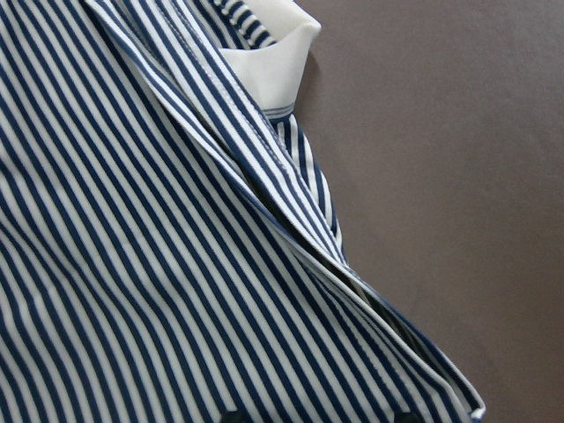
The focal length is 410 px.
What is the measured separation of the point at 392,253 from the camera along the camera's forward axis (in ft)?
0.590

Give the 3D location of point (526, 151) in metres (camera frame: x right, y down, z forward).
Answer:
(0.114, -0.028, 0.190)

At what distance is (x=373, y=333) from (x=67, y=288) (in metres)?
0.128

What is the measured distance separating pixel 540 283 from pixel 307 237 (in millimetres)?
105

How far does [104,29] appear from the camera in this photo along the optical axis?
193 mm

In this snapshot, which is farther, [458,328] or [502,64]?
[502,64]

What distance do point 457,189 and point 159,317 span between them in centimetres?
14.2

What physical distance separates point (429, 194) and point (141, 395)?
0.148m

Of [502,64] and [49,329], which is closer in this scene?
[49,329]

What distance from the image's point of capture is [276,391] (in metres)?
0.157

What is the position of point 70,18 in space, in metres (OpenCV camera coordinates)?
(-0.103, -0.093, 0.198)

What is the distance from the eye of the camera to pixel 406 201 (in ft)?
0.607

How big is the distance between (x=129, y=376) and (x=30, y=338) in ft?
0.143

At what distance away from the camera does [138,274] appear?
16.8 cm

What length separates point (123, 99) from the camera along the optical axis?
18.8 centimetres

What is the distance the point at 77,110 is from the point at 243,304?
117 millimetres

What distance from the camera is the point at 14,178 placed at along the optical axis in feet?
0.593

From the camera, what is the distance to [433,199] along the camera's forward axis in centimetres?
18.5

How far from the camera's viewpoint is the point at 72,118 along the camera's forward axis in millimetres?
188

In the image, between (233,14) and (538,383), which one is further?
(233,14)

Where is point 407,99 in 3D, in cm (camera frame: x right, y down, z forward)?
(6.0, -5.4, 19.7)
